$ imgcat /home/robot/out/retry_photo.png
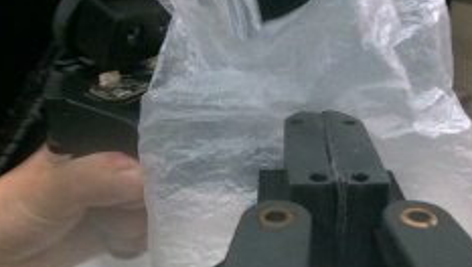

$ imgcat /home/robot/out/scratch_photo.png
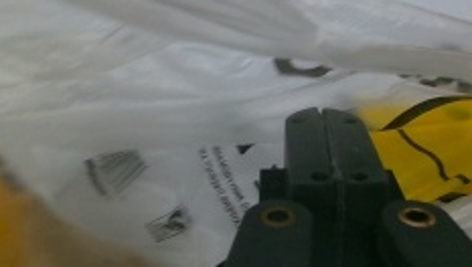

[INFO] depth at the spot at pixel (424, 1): 25.2 cm
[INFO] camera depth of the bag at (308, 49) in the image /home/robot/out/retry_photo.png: 14.7 cm
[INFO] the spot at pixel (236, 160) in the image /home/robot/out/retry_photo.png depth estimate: 13.3 cm
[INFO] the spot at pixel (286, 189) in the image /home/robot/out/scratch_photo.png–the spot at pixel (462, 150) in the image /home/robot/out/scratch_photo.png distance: 8.6 cm
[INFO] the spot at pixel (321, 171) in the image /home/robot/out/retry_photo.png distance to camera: 8.5 cm
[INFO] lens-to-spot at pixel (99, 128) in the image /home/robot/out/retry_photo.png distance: 19.8 cm
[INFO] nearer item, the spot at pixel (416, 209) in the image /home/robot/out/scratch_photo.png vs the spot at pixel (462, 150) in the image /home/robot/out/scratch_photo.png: the spot at pixel (416, 209) in the image /home/robot/out/scratch_photo.png
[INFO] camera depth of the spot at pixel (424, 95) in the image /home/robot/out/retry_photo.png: 14.2 cm
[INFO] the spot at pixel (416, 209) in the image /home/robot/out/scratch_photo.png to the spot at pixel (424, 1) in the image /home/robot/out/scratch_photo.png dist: 22.0 cm
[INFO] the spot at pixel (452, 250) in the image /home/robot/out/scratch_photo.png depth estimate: 6.0 cm
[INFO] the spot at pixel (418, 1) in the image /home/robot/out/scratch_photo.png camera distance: 25.3 cm
